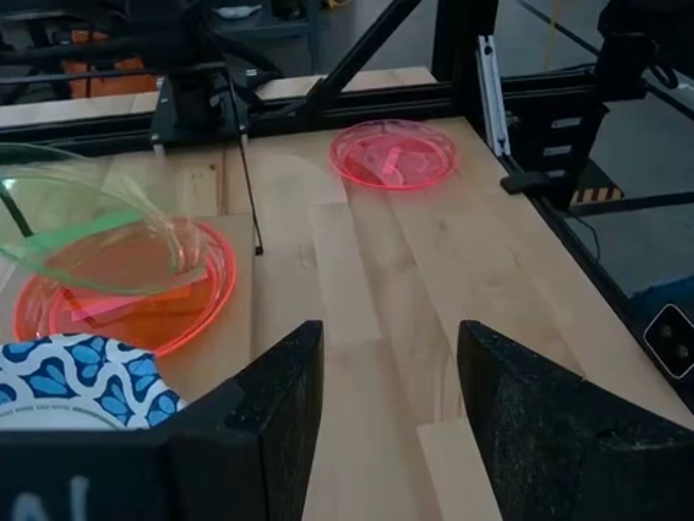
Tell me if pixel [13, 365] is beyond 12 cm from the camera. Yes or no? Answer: yes
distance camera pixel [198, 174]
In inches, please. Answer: 22.5 in
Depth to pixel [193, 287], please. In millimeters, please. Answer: 363 mm
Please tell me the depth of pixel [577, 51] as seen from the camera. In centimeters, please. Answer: 304.2 cm
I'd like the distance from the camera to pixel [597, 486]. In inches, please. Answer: 2.2 in
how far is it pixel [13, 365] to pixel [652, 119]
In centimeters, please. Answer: 278.4 cm
